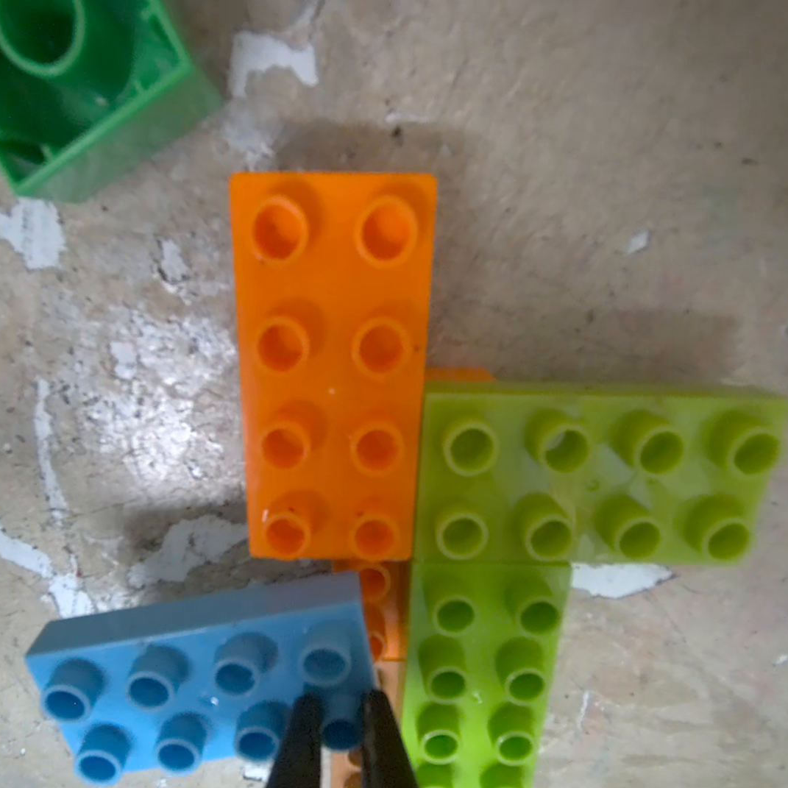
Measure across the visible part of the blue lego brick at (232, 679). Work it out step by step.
True size ≈ 6.2 cm
Opposite edges: (43, 710), (371, 657)
Apparent size = √((371 - 43)² + (710 - 657)²) = 332 px
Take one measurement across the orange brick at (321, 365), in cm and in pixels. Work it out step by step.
True size ≈ 3.1 cm
Opposite edges: (239, 365), (423, 367)
Apparent size = √((423 - 239)² + (367 - 365)²) = 184 px
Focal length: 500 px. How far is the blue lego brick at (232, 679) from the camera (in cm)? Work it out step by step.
Distance = focal length × true size / apparent size = 500 × 6.2 / 332 = 9.3 cm
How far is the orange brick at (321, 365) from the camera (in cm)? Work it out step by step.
Distance = focal length × true size / apparent size = 500 × 3.1 / 184 = 8.4 cm
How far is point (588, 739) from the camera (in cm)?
13.8
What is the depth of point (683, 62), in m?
0.085
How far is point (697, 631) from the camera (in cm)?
12.5
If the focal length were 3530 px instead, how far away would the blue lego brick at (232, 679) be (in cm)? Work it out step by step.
Distance = focal length × true size / apparent size = 3530 × 6.2 / 332 = 65.9 cm
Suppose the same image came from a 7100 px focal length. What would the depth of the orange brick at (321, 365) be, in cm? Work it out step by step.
Distance = focal length × true size / apparent size = 7100 × 3.1 / 184 = 119.6 cm
